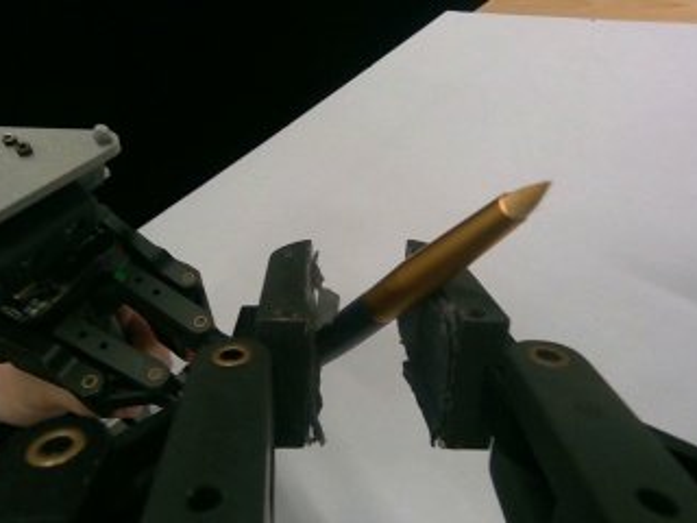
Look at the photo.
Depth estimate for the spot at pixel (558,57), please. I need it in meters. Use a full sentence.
Looking through the camera, the spot at pixel (558,57) is about 0.422 meters away.
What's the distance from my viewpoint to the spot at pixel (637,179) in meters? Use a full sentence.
The spot at pixel (637,179) has a depth from the camera of 0.299 meters.
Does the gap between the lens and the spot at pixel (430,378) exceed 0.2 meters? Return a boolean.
False
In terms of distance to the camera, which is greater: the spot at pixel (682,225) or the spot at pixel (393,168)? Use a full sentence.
In this photo, of the spot at pixel (682,225) and the spot at pixel (393,168), the more distant one is the spot at pixel (393,168).
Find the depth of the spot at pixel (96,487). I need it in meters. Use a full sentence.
The distance between the lens and the spot at pixel (96,487) is 0.049 meters.
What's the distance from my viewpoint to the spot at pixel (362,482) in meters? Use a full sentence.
The spot at pixel (362,482) is at a depth of 0.236 meters.
